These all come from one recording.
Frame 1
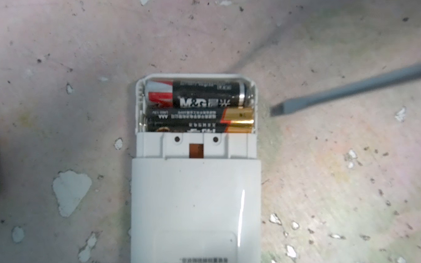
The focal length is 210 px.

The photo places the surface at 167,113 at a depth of 8.7 cm.
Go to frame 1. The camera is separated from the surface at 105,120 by 9.9 cm.
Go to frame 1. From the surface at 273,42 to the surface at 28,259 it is 15.3 cm.
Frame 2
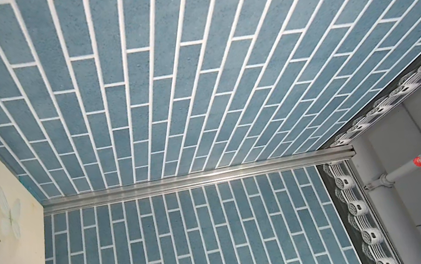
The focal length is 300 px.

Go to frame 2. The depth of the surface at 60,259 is 71.0 cm.
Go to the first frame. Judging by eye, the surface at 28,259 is 8.5 cm from the camera.
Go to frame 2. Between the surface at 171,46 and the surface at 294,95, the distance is 31.9 cm.
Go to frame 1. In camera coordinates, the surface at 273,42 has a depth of 11.1 cm.
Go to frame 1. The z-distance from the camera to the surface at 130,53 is 10.5 cm.
